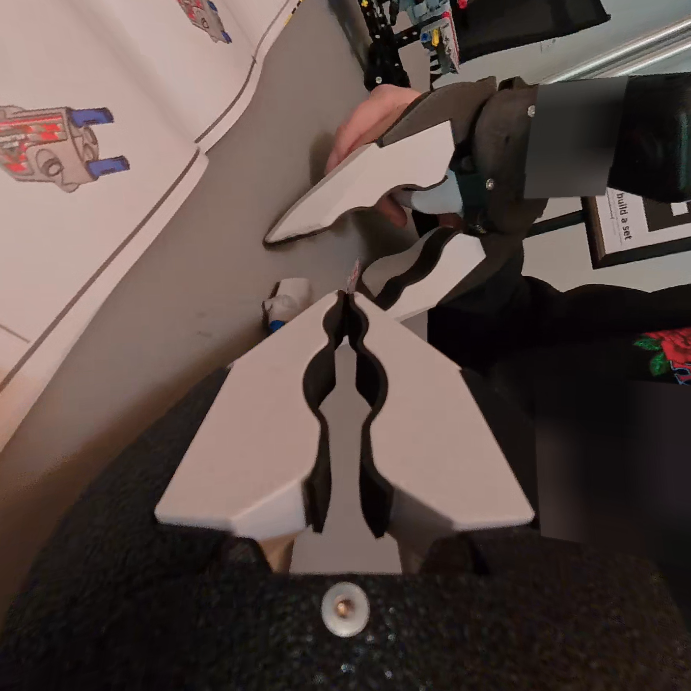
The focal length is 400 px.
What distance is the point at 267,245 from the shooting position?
0.604 feet

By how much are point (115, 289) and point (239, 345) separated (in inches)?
2.02

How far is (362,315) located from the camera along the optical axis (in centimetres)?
11.9

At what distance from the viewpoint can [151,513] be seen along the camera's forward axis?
0.216 ft

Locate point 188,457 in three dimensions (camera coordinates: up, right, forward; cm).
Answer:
(-2.1, -2.9, 7.5)

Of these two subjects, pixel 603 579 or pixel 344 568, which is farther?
pixel 344 568

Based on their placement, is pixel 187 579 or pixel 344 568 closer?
pixel 187 579

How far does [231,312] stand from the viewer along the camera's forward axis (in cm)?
15.8

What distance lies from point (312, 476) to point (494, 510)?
0.104 ft

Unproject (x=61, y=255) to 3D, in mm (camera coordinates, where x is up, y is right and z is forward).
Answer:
(23, -72, 100)

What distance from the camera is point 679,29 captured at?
2.918 meters

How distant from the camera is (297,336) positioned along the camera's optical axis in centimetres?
10.9

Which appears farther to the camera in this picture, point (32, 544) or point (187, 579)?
point (32, 544)

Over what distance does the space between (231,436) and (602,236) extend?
84.8 centimetres

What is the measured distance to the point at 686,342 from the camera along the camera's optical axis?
0.340 m

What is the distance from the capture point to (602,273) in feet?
8.473

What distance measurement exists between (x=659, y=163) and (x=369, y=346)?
0.145 m

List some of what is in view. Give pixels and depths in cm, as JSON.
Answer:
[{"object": "panel", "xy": [290, 300], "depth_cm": 17.7}]
